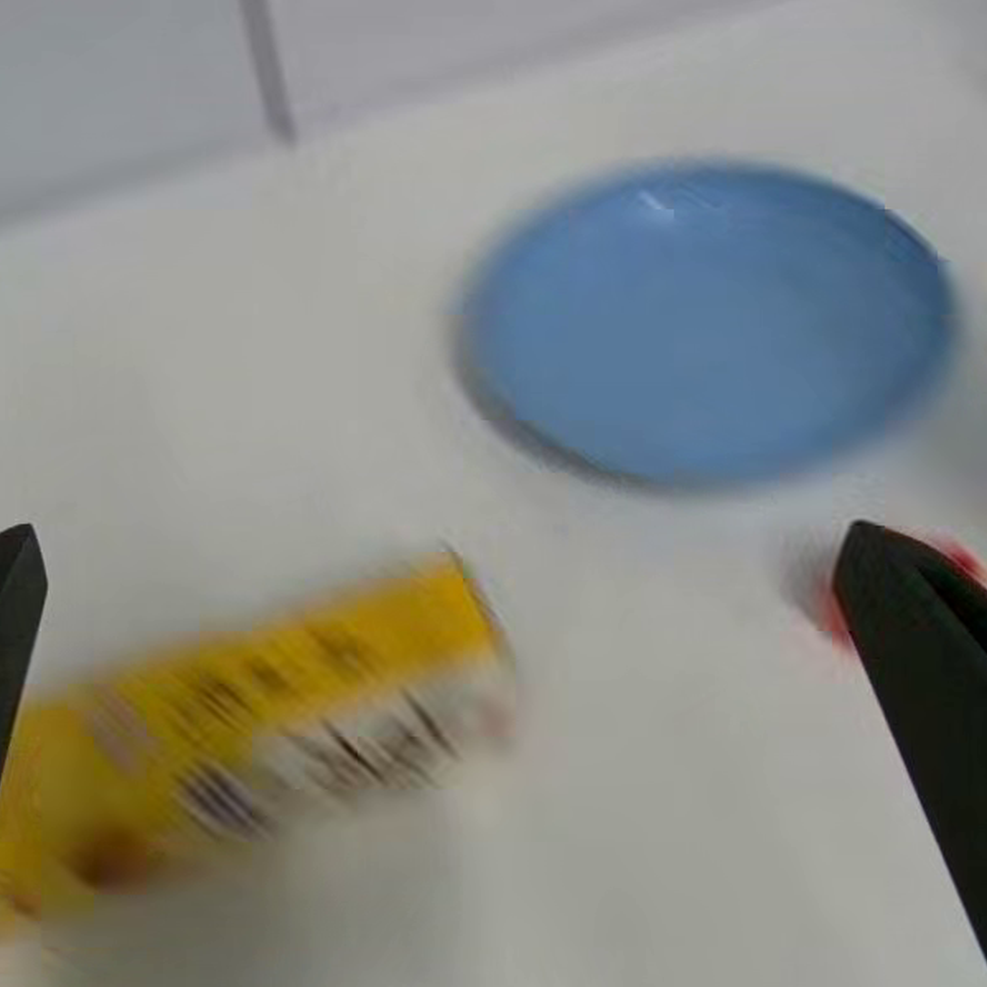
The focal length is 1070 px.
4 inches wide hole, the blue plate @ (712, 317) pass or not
No.
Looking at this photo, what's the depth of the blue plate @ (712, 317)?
Somewhere near 47 centimeters.
